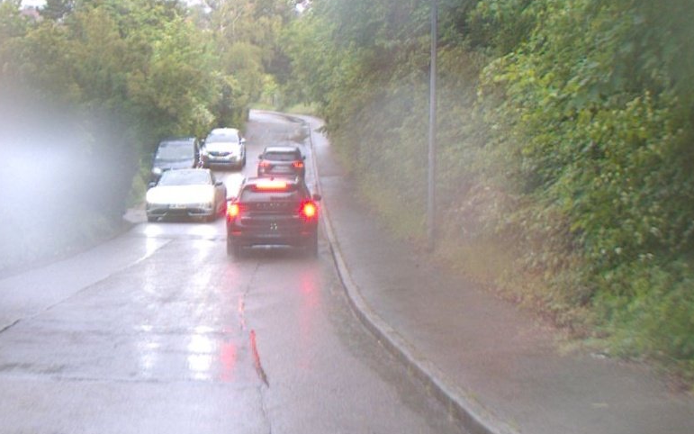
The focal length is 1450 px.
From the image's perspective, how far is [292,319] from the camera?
15.6 m

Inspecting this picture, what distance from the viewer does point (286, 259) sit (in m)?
25.4

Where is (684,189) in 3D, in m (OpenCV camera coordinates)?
(2.73, -0.22, 12.21)

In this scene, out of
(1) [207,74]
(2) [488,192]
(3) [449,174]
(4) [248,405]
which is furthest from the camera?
(1) [207,74]

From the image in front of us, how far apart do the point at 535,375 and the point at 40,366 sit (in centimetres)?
367

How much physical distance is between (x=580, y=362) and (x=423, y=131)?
63.7ft

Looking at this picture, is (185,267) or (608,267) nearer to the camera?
(608,267)

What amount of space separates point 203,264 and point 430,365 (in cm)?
1286

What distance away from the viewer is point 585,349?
454 inches

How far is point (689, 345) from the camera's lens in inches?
428

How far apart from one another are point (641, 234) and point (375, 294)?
5035 millimetres

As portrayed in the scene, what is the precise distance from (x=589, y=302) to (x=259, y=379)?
12.1 ft

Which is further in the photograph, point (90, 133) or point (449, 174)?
point (90, 133)

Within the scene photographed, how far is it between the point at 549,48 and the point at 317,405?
22.2 feet

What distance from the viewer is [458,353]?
11638 mm

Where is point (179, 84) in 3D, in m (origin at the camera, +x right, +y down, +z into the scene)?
(-6.86, -5.20, 59.26)

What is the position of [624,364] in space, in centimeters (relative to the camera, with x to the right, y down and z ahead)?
(202, 103, 1101)

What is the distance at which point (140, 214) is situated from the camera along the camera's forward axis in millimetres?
39614

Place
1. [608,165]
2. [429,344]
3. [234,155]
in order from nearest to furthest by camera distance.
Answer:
[429,344], [608,165], [234,155]

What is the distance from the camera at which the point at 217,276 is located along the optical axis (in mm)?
21196

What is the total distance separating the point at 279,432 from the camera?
8.83 meters

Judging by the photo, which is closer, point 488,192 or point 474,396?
point 474,396

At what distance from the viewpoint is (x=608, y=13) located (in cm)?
1230
